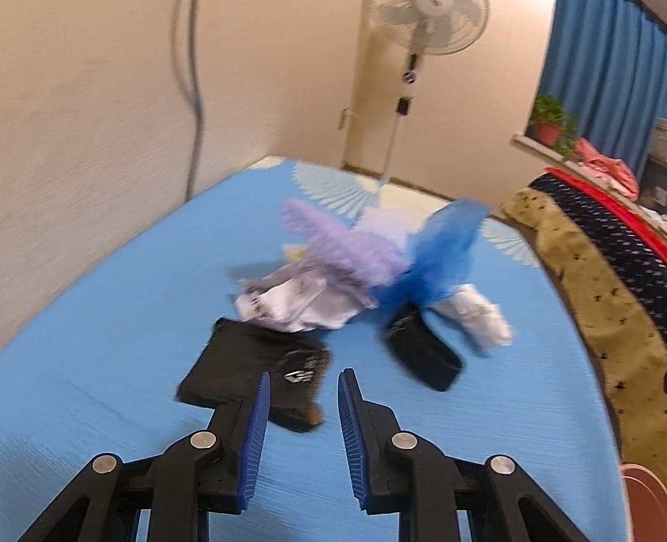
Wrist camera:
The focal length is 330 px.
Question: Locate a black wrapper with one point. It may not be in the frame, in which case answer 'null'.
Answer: (246, 369)

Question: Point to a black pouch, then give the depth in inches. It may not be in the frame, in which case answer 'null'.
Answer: (423, 350), 8 inches

